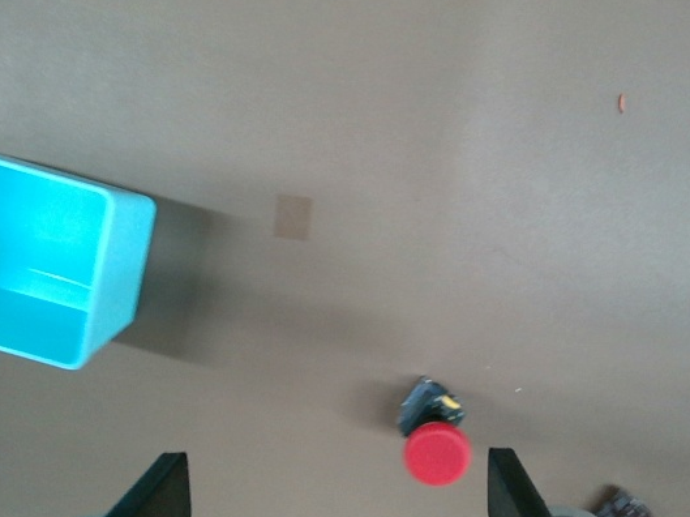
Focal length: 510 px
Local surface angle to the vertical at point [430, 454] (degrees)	88 degrees
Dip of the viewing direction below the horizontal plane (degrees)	81 degrees
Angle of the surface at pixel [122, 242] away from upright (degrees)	6 degrees
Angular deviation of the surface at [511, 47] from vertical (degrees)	90 degrees
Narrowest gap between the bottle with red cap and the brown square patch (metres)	0.126 metres
